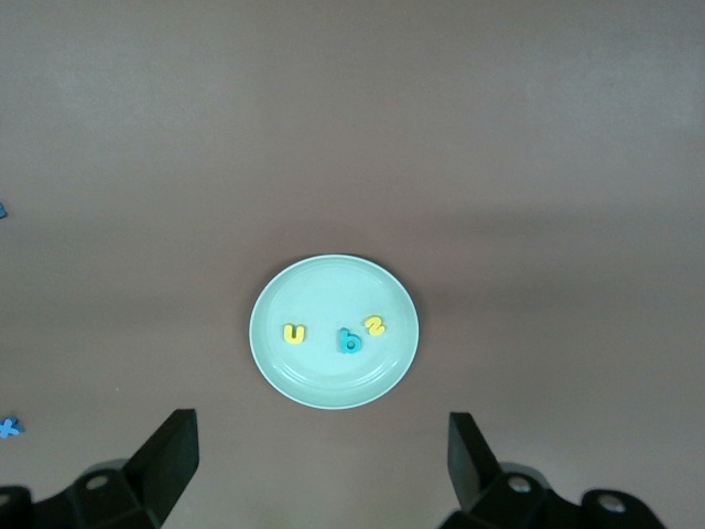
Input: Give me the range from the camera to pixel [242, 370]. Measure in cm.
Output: The camera is 53.4cm from pixel [242, 370].
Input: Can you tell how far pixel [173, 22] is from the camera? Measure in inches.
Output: The camera is 16.6in from pixel [173, 22].
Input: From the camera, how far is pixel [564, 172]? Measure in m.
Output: Depth: 0.481m.
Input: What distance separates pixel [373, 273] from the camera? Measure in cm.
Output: Looks like 49.3cm.
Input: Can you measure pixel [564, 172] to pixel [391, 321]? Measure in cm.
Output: Roughly 26.2cm.
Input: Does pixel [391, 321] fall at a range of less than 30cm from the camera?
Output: nope
